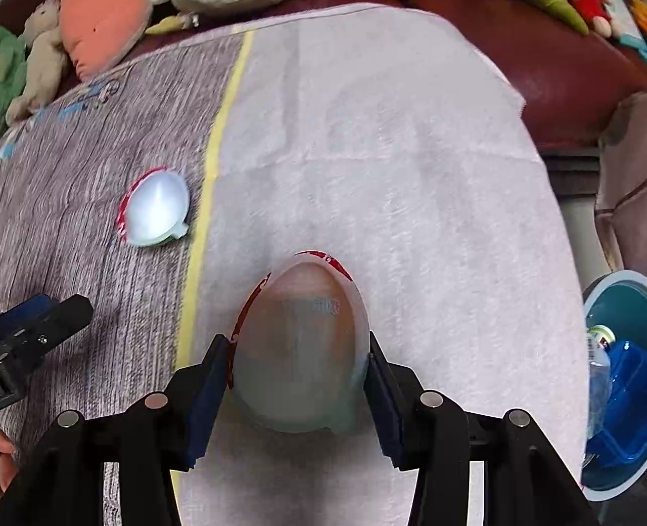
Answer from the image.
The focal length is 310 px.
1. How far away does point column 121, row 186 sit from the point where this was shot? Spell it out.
twenty-three centimetres
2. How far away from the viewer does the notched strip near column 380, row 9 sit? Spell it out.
no notched strip in view
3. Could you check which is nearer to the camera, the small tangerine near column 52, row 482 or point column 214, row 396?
not found
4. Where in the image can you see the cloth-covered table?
column 400, row 165
